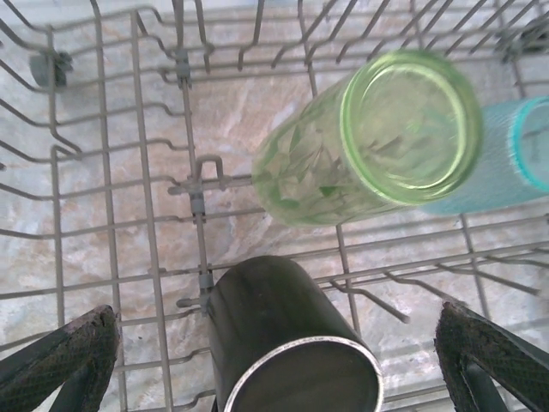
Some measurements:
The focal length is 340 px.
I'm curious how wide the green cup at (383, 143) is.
About 5.7 centimetres across.
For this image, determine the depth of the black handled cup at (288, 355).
It's about 14.8 centimetres away.
